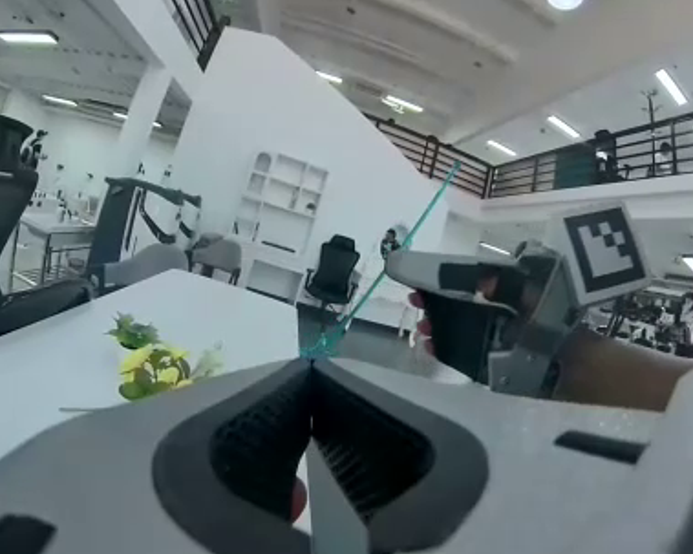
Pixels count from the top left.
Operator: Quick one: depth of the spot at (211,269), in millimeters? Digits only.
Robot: 2726
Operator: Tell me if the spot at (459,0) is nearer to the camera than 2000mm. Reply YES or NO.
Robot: NO
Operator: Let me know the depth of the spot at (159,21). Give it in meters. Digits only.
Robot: 1.493
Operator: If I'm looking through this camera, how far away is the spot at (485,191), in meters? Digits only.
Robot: 5.583
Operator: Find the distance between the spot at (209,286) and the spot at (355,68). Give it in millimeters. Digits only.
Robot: 7519
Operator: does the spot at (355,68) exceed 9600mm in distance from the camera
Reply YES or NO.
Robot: NO
